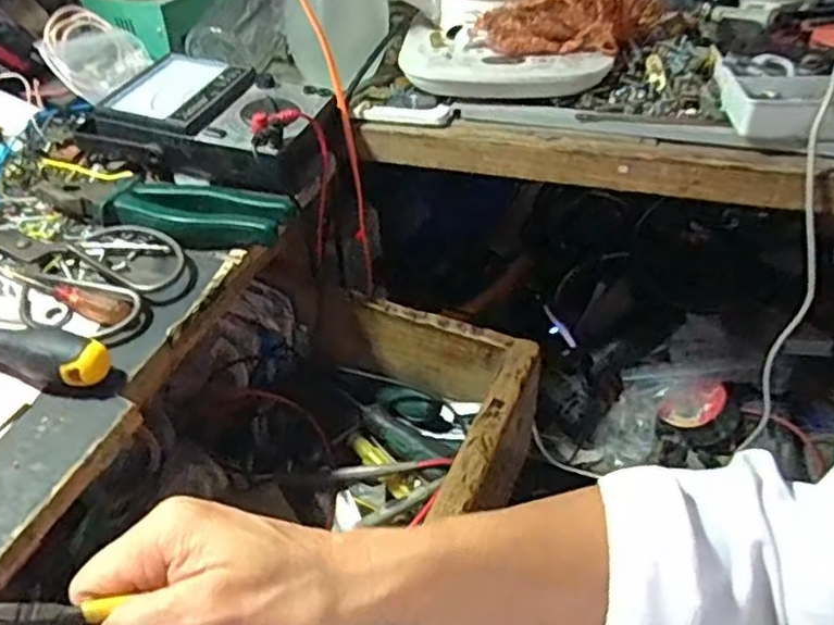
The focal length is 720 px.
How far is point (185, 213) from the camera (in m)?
0.52
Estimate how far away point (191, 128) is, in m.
0.55
